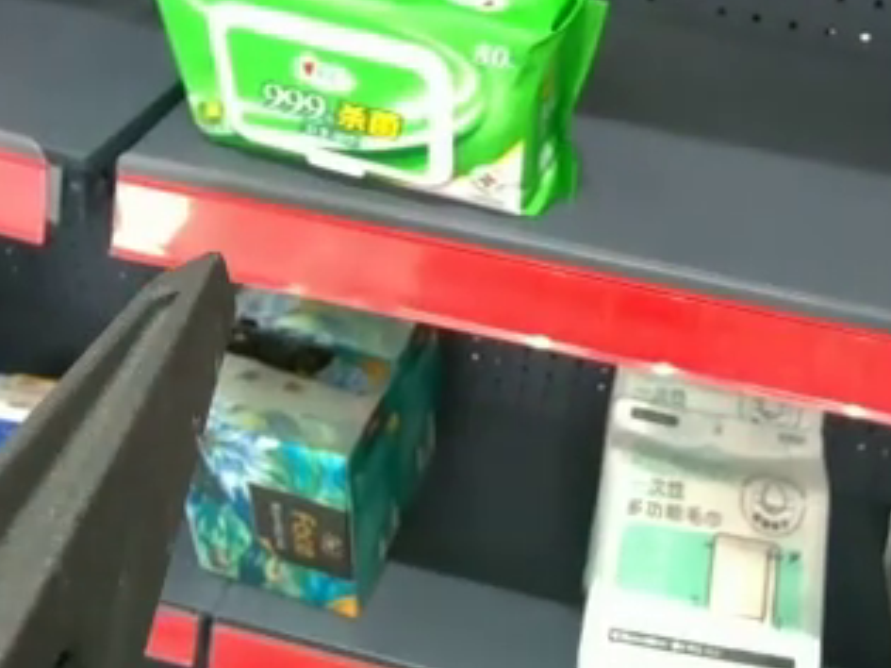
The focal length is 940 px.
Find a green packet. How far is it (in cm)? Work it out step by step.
Pixel: (386, 58)
Opposite edges: (166, 22), (576, 94)
Span in pixels = √((576 − 166)² + (94 − 22)²) = 416 px
True span ≈ 18.2 cm
Depth = focal length × true span / span in pixels = 940 × 18.2 / 416 = 41.1 cm
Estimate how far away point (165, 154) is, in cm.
43.0
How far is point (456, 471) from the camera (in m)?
0.78
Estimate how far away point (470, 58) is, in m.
0.37
